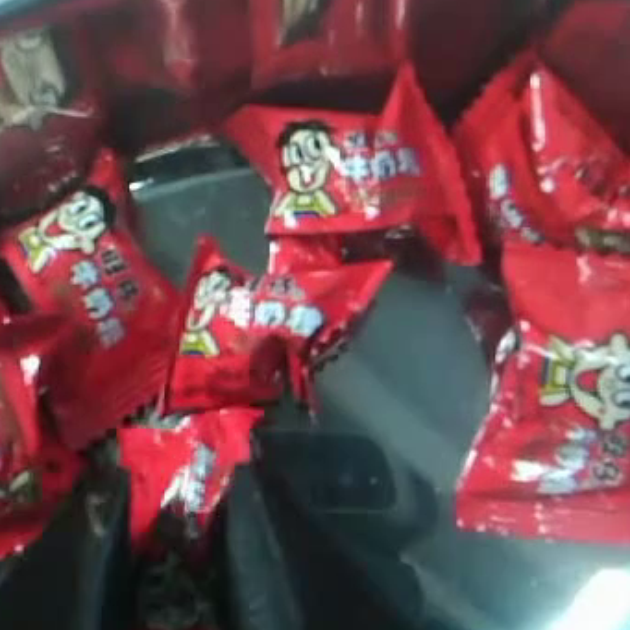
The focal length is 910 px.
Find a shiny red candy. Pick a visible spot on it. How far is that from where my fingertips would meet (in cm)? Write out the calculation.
Where the fingertips would meet: pixel (184, 529), depth ≈ 12.0 cm
Shiny red candy: pixel (562, 455), depth ≈ 12.7 cm
Forward = object depth − fingertip depth = 12.7 − 12.0 = 0.7 cm
Right of the fingertips ≈ 5.2 cm
Down from the fingertips ≈ -0.9 cm
Total distance = √(forward² + right² + down²) = √(0.7² + 5.2² + (-0.9)²) = 5.3 cm
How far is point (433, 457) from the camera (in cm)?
13.9
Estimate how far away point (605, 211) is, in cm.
12.2
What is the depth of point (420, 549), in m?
0.137
